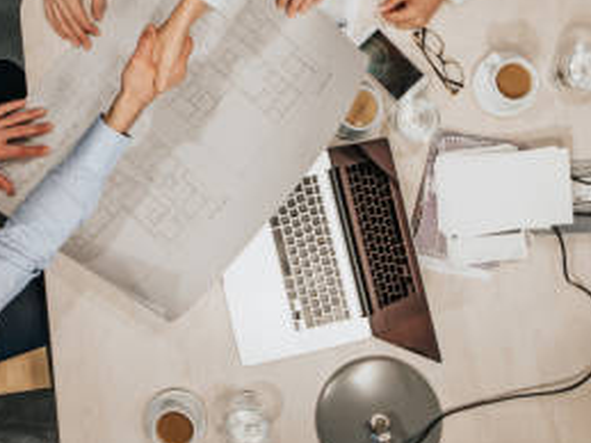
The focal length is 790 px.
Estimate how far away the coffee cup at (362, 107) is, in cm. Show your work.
Edges: (371, 81), (343, 140)
Actual span ~ 11.6 cm
Apparent span = sqrt((371 - 343)**2 + (140 - 81)**2) = 65 px
Depth = focal length * actual span / apparent span = 790 * 11.6 / 65 = 141.0 cm
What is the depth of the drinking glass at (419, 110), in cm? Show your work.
Edges: (425, 77), (425, 145)
Actual span ~ 11.9 cm
Apparent span = 145 - 77 = 68 px
Depth = focal length * actual span / apparent span = 790 * 11.9 / 68 = 138.2 cm
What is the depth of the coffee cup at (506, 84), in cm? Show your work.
Edges: (473, 83), (539, 83)
Actual span ~ 11.6 cm
Apparent span = 539 - 473 = 66 px
Depth = focal length * actual span / apparent span = 790 * 11.6 / 66 = 138.8 cm
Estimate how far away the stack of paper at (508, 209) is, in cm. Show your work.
Edges: (434, 204), (573, 204)
Actual span ~ 23.6 cm
Apparent span = 573 - 434 = 139 px
Depth = focal length * actual span / apparent span = 790 * 23.6 / 139 = 134.1 cm
